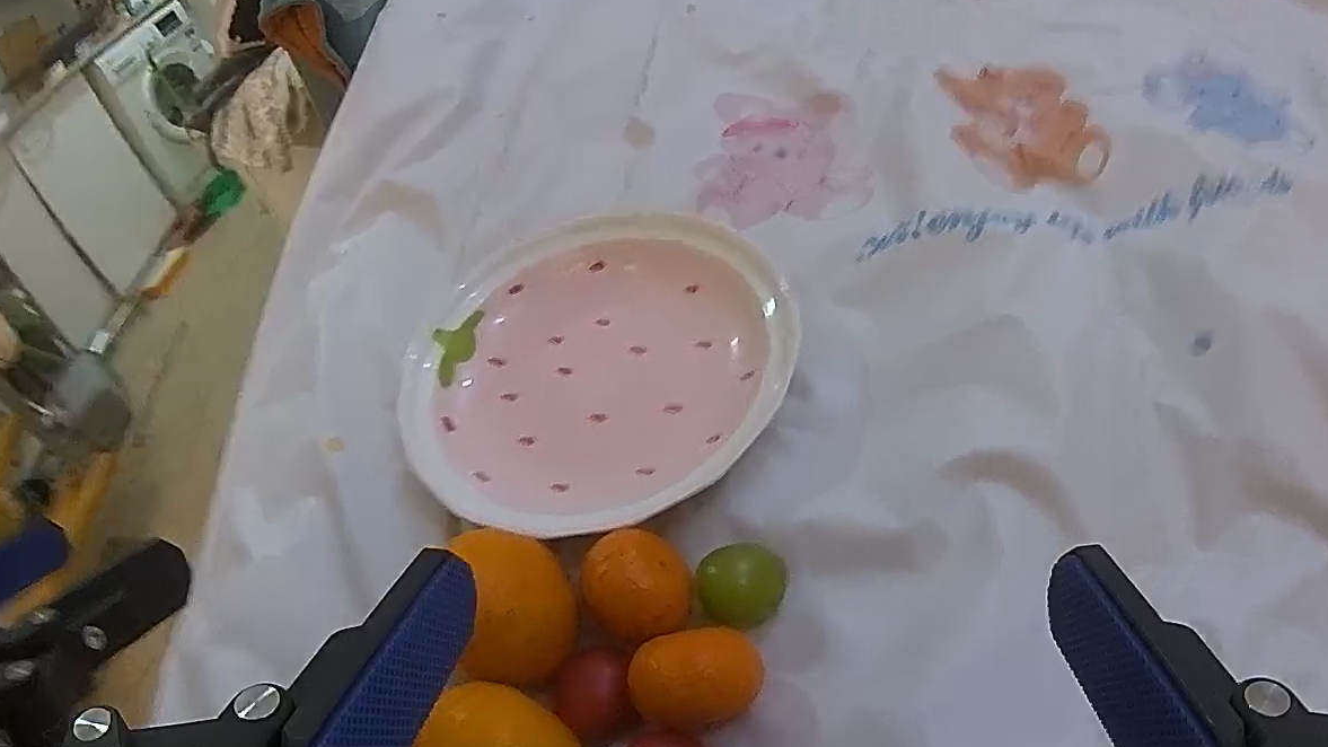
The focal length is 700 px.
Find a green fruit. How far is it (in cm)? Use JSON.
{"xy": [741, 585], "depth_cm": 23.7}
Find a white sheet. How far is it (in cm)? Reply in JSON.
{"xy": [1131, 396], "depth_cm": 26.6}
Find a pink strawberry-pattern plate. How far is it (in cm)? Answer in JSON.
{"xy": [600, 374], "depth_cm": 34.2}
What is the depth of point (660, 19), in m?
0.572
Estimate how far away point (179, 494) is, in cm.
103.6
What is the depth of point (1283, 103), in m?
0.364
